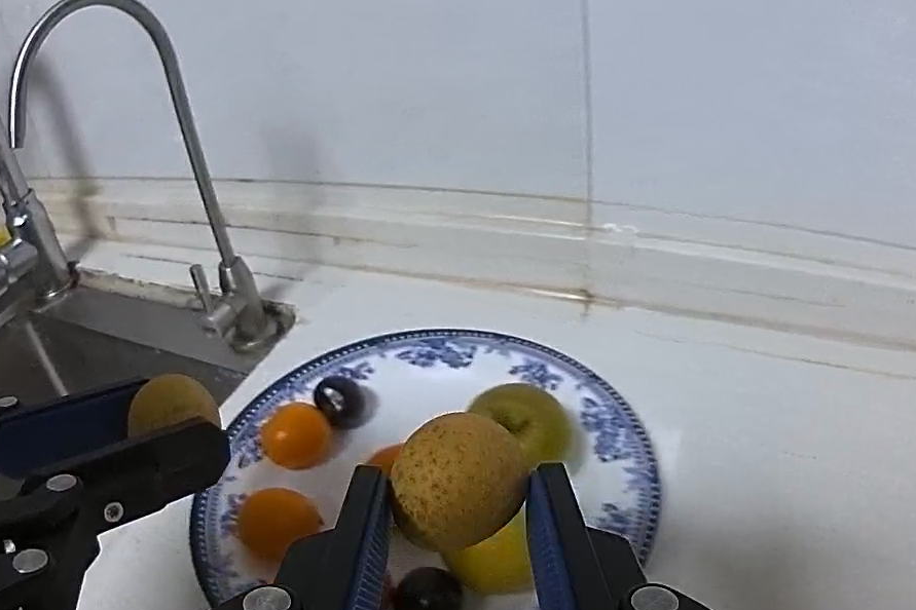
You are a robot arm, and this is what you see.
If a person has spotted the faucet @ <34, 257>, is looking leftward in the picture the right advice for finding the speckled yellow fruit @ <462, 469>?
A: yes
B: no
B
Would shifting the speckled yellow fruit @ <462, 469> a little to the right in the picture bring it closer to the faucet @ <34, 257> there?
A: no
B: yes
A
